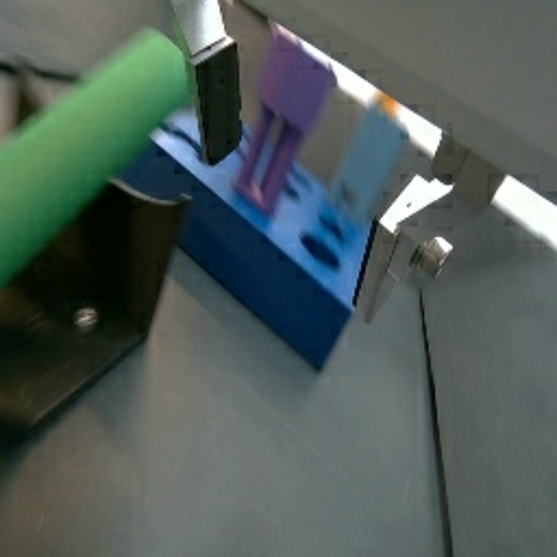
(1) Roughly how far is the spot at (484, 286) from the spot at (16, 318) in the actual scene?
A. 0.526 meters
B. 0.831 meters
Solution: A.
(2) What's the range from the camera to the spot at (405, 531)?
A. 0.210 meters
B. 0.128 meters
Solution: A.
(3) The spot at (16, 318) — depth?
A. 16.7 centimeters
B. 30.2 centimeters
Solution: A.
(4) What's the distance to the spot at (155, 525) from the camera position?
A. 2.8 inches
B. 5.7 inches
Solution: B.
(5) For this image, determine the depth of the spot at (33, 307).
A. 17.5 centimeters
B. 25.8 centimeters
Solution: A.
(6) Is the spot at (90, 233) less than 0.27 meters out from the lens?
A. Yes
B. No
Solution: A.
